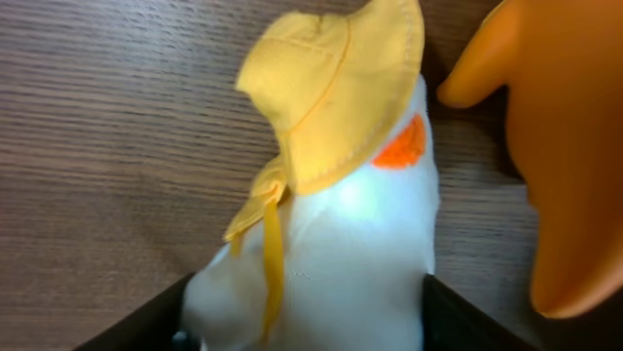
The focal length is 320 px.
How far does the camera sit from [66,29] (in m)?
0.113

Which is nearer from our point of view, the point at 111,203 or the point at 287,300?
the point at 287,300

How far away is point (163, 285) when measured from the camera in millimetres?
155

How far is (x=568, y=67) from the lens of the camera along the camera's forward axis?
0.255 ft

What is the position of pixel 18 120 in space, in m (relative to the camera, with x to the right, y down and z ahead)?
(-0.117, -0.022, 0.125)

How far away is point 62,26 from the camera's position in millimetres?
113

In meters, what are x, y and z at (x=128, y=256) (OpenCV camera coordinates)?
(-0.087, 0.038, 0.148)

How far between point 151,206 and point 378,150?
0.356ft

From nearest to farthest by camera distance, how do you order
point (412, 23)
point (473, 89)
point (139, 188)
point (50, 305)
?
1. point (412, 23)
2. point (473, 89)
3. point (139, 188)
4. point (50, 305)

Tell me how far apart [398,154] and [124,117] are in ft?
0.354

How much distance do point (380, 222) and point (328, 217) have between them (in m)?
0.013

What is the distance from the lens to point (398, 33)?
0.234 ft

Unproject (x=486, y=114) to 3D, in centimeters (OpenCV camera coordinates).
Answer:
(6.9, -2.4, 12.5)

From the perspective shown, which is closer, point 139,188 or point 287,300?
point 287,300

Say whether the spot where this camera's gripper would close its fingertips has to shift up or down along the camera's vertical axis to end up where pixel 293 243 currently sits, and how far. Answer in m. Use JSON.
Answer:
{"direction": "up", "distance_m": 0.018}

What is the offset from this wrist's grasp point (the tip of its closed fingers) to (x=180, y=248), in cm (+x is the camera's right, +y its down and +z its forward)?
(-6.0, 0.0, 5.1)

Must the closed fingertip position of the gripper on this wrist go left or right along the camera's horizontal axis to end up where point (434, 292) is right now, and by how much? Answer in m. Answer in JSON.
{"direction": "right", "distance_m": 0.032}

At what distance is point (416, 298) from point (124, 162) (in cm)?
12.3

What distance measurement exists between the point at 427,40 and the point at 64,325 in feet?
0.722

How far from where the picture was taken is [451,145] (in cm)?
12.9

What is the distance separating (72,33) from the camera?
11.4 centimetres

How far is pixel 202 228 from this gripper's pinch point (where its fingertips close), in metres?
0.069

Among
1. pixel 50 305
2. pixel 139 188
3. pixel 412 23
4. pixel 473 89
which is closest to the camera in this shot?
pixel 412 23

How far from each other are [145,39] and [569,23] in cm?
13.0

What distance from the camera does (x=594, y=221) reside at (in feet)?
0.260

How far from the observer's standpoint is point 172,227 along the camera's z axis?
0.143 metres
